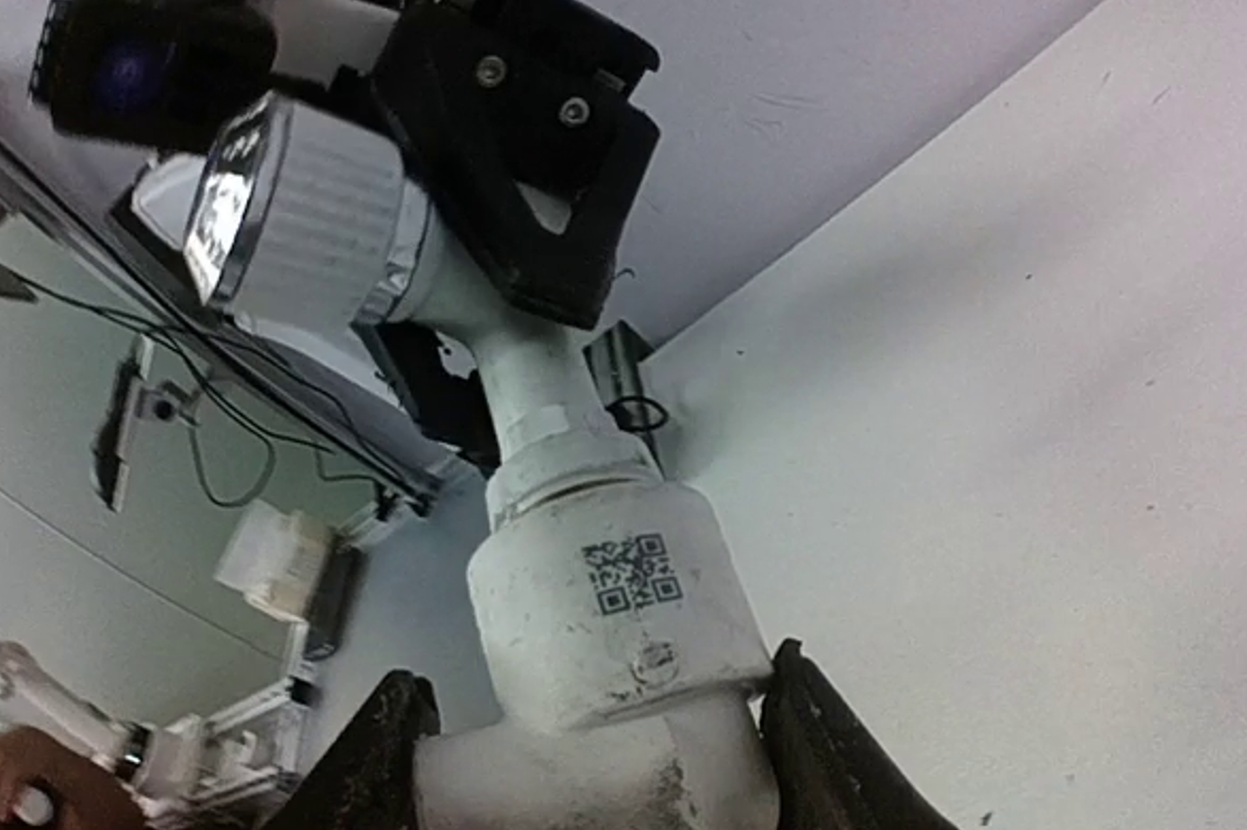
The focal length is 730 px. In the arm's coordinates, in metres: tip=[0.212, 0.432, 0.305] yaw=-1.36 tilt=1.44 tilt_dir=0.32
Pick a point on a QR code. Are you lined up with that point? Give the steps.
QR code: at (613, 605)
Where the gripper would land if lowered vertically: (609, 699)
Gap right in the image ≈ 0.011 m
Gap up in the image ≈ 0.005 m
Image right, in the arm's axes = (cos(yaw), sin(yaw)) = (cos(-1.36), sin(-1.36)) = (0.209, -0.978)
Image up, in the arm's axes = (-sin(yaw), cos(yaw)) = (0.978, 0.209)
Move = gap right * image right + gap up * image up = 0.011 * (0.209, -0.978) + 0.005 * (0.978, 0.209) = (0.007, -0.010) m
Goal = tip + move = (0.212, 0.432) + (0.007, -0.010) = (0.219, 0.422) m
Length of the move = sqrt(0.007^2 + (-0.010)^2) = 0.012 m
Lined up (within 0.02 m)? 0.012 < 0.02, so yes
